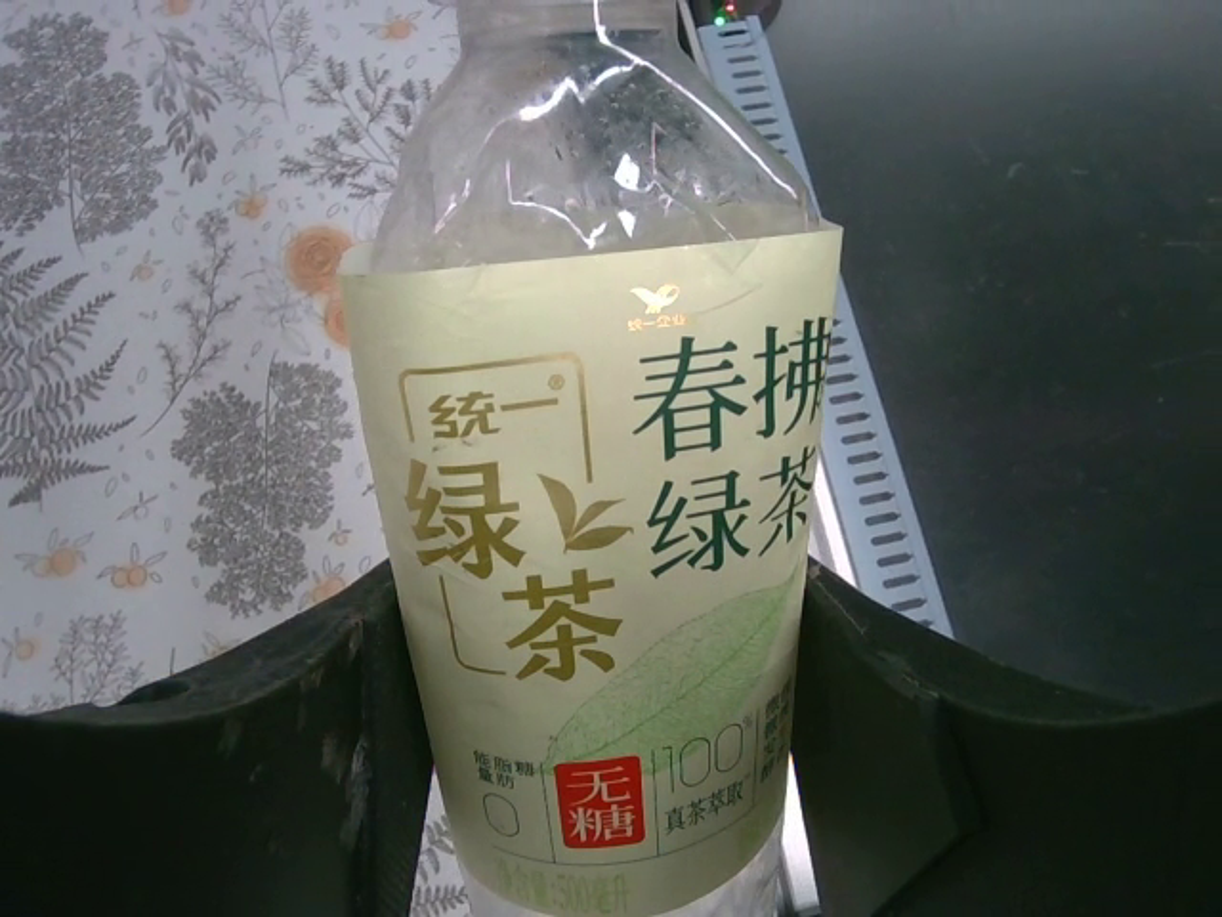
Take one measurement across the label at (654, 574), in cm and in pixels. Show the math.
Physical span ≈ 5.5 cm
Edge pixels: (398, 588), (804, 566)
Apparent span = √((804 − 398)² + (588 − 566)²) = 407 px
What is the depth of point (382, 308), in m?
0.081
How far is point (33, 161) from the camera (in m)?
0.414
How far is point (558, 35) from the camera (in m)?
0.091
